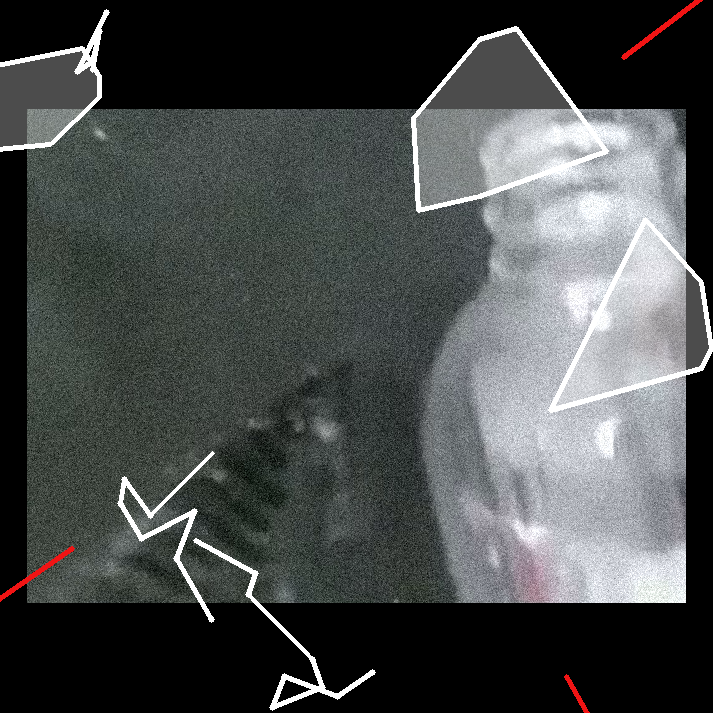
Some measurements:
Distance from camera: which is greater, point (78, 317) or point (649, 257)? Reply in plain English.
Point (78, 317) is further away.
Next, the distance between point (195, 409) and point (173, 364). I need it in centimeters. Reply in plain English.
Estimated: 0.7 centimetres.
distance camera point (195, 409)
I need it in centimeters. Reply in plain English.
Estimated at 14.0 centimetres.
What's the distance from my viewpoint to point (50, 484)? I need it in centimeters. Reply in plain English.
Approximately 14.6 centimetres.
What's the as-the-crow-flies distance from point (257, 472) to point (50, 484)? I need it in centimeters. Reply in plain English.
roughly 4.5 centimetres
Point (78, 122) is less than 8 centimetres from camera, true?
nope
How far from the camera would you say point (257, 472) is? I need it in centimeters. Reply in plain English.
That's 11.1 centimetres.
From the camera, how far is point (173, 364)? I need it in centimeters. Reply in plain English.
I'd estimate 13.6 centimetres.
